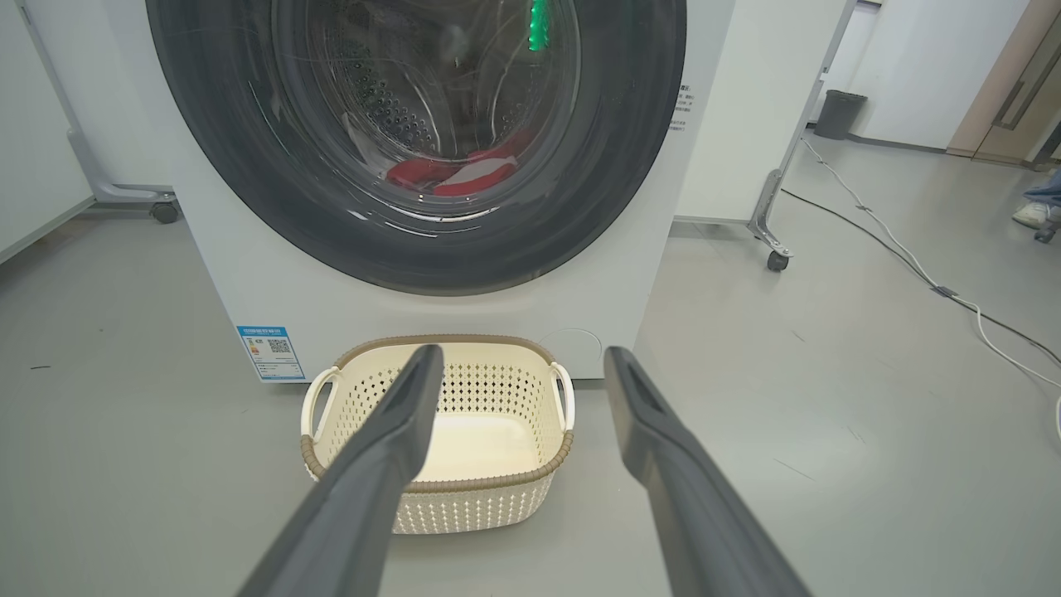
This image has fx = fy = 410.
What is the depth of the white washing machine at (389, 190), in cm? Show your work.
Real size ≈ 56.7 cm
Edge pixels: (176, 190), (679, 190)
Apparent size = 679 - 176 = 503 px
Depth = focal length × real size / apparent size = 410 × 56.7 / 503 = 46.2 cm
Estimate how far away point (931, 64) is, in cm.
252.6
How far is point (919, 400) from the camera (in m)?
0.770
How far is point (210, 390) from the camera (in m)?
0.629
